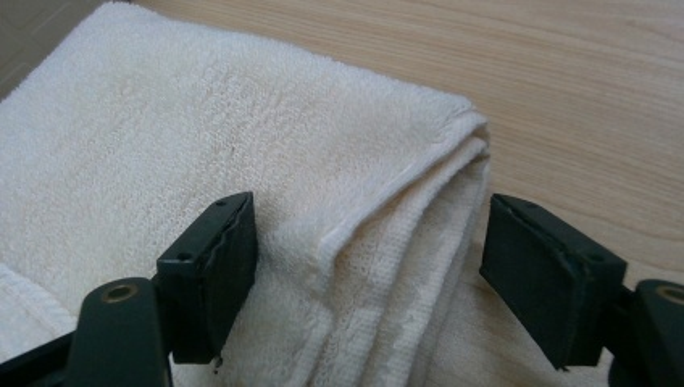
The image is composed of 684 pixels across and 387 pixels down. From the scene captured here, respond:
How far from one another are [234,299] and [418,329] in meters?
0.04

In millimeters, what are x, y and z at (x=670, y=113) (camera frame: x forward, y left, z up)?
(126, -119, 29)

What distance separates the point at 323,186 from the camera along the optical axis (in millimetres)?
88

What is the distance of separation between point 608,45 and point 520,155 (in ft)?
0.22

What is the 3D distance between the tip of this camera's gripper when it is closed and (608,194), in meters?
0.08

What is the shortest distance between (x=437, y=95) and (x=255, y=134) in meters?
0.05

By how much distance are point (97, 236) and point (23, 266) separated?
1.5 cm

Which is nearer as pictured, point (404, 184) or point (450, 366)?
point (404, 184)

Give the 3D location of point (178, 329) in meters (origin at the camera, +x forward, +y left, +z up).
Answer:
(0.063, 0.029, -0.025)

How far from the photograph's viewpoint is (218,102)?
0.10 meters

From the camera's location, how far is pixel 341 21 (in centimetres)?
18.5

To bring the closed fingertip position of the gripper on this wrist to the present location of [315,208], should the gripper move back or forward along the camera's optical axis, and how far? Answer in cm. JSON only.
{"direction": "back", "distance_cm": 2.7}

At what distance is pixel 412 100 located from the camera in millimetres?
88

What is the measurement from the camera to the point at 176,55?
0.361ft

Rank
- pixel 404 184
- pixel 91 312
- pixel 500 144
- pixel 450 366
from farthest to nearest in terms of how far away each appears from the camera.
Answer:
pixel 500 144 > pixel 450 366 > pixel 404 184 > pixel 91 312

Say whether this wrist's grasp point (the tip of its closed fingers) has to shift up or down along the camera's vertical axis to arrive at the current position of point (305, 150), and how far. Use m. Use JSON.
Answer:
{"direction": "up", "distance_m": 0.018}

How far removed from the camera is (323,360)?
2.75 inches

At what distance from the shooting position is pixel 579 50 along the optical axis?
0.482ft

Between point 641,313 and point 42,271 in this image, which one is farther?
point 42,271

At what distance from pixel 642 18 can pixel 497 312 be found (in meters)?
0.14

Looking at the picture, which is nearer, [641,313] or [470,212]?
[641,313]

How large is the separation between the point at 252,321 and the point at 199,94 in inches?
2.68

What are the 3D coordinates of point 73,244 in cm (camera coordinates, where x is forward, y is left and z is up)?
(8.6, 6.7, -1.3)

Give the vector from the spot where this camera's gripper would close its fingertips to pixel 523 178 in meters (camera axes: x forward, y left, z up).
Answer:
(0.012, -0.056, 0.012)

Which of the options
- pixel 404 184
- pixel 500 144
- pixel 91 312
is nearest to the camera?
pixel 91 312

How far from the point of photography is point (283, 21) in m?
0.20

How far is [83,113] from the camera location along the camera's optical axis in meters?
0.11
